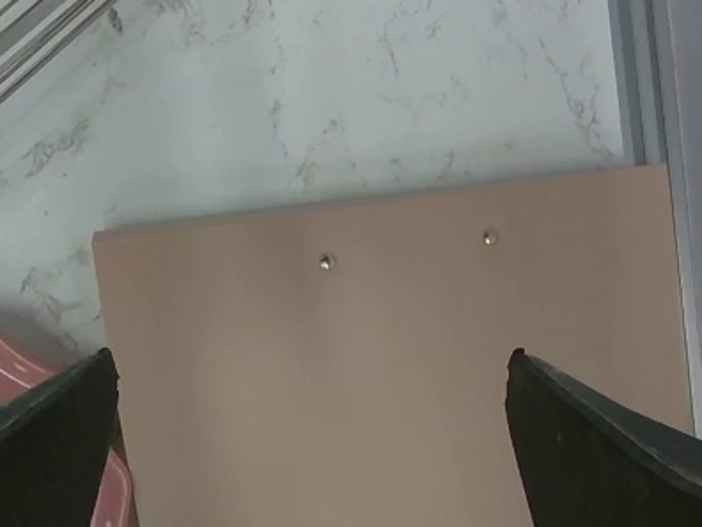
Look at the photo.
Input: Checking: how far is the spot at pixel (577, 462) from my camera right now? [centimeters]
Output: That's 11.0 centimeters.
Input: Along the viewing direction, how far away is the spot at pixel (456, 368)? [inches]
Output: Close to 14.3 inches.
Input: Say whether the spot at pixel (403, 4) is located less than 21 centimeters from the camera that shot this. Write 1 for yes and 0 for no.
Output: 0
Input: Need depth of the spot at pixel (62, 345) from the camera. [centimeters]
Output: Its depth is about 33.6 centimeters.
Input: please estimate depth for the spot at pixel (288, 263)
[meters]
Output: It's about 0.335 meters away.
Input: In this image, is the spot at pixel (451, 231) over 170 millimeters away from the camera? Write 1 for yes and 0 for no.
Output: 1
